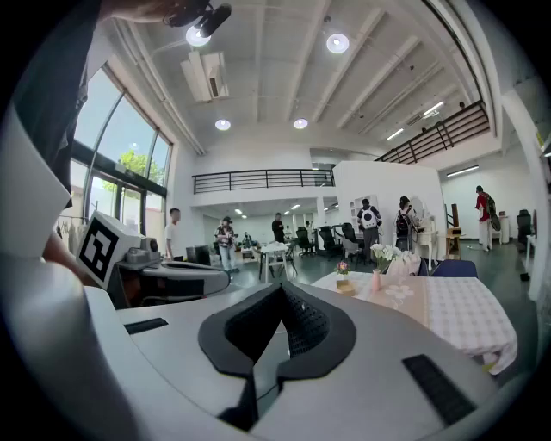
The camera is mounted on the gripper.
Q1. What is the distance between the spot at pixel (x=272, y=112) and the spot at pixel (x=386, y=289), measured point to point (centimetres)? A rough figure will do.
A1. Roughly 595 centimetres

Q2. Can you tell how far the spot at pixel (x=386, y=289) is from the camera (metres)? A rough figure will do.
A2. Roughly 0.61 metres

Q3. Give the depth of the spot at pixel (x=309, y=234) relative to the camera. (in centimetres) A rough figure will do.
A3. Roughly 504 centimetres

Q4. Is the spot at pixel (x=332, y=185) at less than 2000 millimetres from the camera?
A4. No

